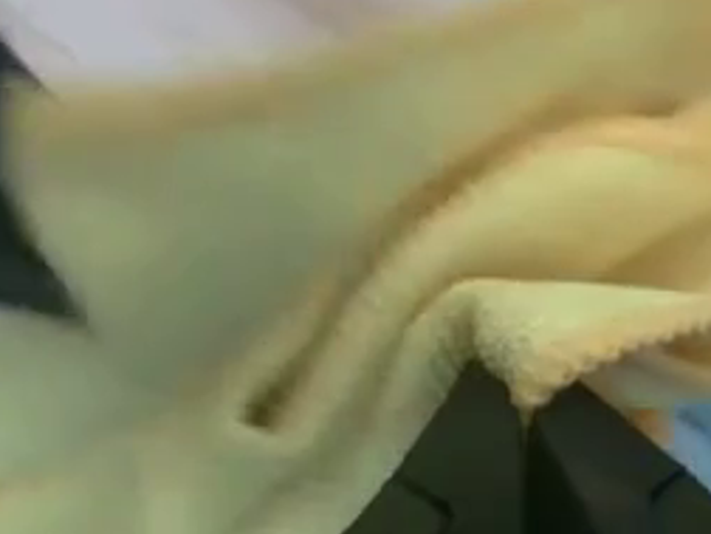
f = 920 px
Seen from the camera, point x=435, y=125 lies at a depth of 0.116 m.
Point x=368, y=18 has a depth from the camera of 0.380 m.
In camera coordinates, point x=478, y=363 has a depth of 0.105 m.
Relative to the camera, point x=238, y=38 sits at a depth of 0.387 m.
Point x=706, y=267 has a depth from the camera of 0.113 m.
